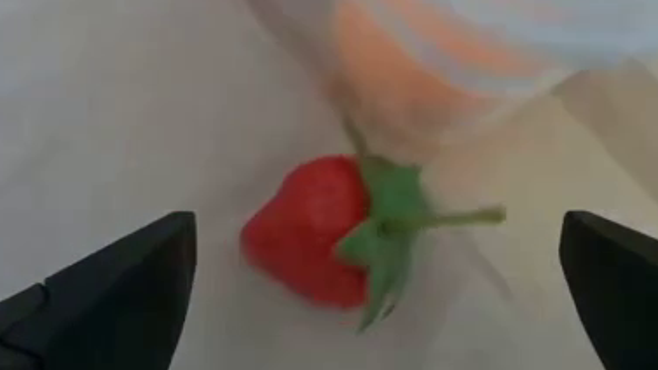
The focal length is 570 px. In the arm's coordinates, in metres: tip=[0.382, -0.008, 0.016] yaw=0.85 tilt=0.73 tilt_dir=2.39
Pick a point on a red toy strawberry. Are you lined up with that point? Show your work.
Red toy strawberry: pixel (329, 236)
Where the gripper would land, going straight down: (384, 242)
Offset right in the image ≈ -0.011 m
Offset up in the image ≈ 0.002 m
Image right, in the arm's axes = (cos(yaw), sin(yaw)) = (cos(0.85), sin(0.85)) = (0.660, 0.751)
Image up, in the arm's axes = (-sin(yaw), cos(yaw)) = (-0.751, 0.660)
Move = offset right × image right + offset up × image up = -0.011 × (0.660, 0.751) + 0.002 × (-0.751, 0.660) = (-0.009, -0.007) m
New position = tip + move = (0.382, -0.008) + (-0.009, -0.007) = (0.373, -0.015) m
Length of the move = √((-0.009)² + (-0.007)²) = 0.011 m
Lined up (within 0.02 m)? 0.011 < 0.02, so yes
